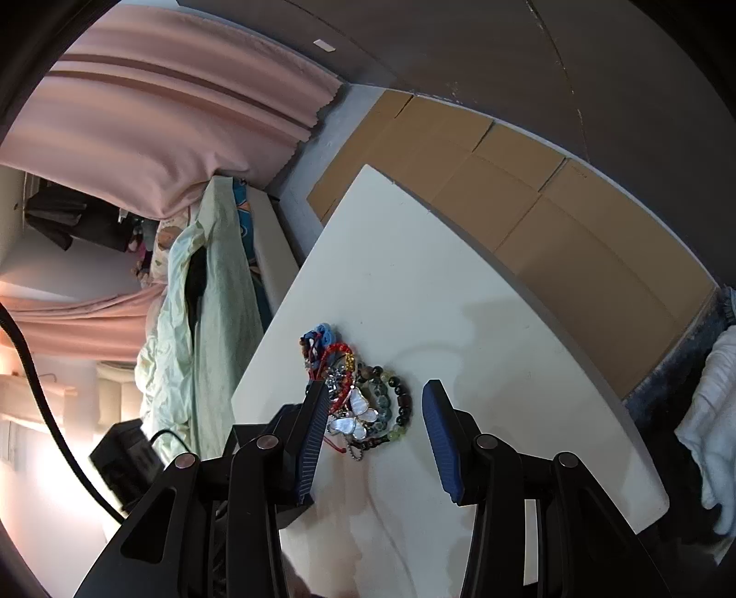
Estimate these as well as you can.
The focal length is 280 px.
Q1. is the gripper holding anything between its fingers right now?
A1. no, the fingers are open and not gripping anything.

Q2. I want to know how far point column 375, row 121 is from the camera.
A2. 99.8 cm

Q3. which one is more distant point column 437, row 279 or point column 166, row 211
A3. point column 166, row 211

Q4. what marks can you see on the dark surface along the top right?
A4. it has a thin, pale, crack-like line running across it.

Q5. Report the depth value at point column 590, row 342.
A5. 41.7 cm

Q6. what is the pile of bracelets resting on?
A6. the bracelets are on top of a white table.

Q7. The spot at column 354, row 414: less than 50 cm from camera? Write 1 for yes and 0 for no.
A7. 1

